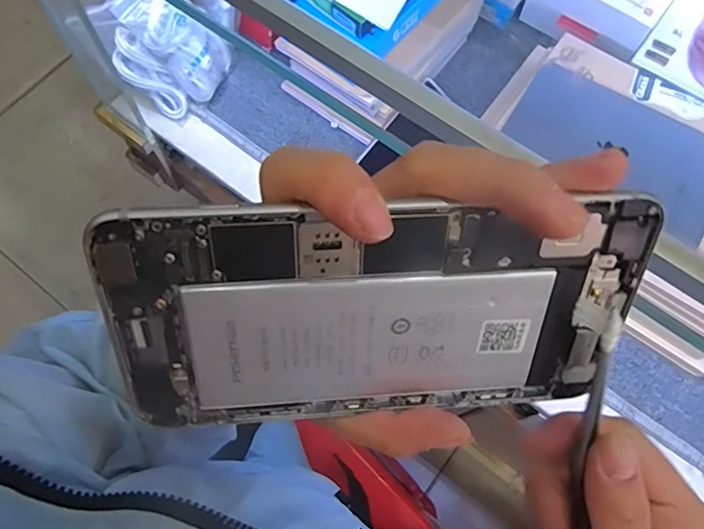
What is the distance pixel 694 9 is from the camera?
0.578m

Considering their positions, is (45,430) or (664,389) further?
(664,389)

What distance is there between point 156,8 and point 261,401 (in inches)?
19.54

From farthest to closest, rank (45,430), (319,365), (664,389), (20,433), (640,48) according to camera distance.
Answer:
1. (640,48)
2. (664,389)
3. (45,430)
4. (20,433)
5. (319,365)

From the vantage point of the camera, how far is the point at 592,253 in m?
0.154

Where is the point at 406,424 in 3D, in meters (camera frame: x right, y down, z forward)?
(0.018, 0.052, 0.165)

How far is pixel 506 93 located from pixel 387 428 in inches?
19.04

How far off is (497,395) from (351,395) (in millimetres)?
52

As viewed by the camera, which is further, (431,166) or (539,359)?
(539,359)

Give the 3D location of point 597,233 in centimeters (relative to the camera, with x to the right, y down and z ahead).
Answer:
(7.0, -0.9, 15.0)

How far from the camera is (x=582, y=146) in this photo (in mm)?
496

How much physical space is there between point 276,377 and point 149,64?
1.600ft

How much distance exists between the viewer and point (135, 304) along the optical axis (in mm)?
142

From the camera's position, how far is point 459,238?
0.480 feet

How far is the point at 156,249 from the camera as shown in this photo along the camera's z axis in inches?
5.27

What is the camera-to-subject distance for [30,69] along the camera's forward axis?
4.567ft

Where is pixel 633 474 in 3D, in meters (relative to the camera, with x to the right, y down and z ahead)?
(0.094, 0.071, 0.172)

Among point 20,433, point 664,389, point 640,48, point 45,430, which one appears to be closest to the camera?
point 20,433

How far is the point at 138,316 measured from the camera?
5.70 inches

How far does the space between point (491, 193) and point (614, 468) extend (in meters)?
0.110

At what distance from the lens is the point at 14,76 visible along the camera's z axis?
1409 millimetres

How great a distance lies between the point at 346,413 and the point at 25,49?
1650mm

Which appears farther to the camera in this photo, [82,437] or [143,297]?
[82,437]
